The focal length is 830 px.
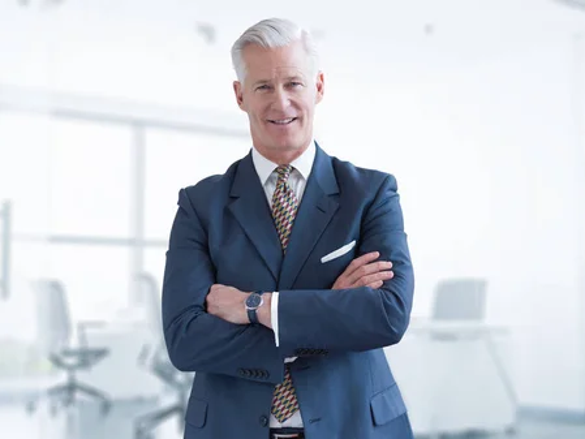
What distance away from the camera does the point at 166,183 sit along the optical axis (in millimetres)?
6072

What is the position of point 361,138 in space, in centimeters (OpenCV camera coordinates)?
(47, -55, 570)

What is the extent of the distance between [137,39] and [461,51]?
7.79ft

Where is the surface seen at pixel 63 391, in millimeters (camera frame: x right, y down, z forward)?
(-1587, 1191, 5739)

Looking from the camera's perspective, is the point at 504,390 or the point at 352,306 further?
the point at 504,390

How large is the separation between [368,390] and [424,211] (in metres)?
4.47

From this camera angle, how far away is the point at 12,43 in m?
5.10

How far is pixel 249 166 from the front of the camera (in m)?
1.51

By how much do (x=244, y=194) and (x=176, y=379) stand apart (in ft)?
14.2

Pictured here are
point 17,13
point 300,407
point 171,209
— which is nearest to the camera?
point 300,407

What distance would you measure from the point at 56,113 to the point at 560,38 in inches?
169

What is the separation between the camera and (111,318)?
624 centimetres

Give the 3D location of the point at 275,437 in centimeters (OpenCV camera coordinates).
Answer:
(-3, 36, 138)

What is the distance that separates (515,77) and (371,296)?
5661mm

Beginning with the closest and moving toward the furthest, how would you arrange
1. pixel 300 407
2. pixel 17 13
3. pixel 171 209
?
pixel 300 407 < pixel 17 13 < pixel 171 209

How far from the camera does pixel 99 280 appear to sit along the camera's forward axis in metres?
6.29

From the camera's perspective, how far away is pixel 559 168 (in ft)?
22.9

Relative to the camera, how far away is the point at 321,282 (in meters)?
1.43

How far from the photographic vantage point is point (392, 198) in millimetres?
1509

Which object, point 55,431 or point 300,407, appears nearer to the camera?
point 300,407

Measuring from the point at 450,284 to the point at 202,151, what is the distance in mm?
1979

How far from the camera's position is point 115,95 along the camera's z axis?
5909mm

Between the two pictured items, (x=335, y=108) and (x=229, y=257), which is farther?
(x=335, y=108)
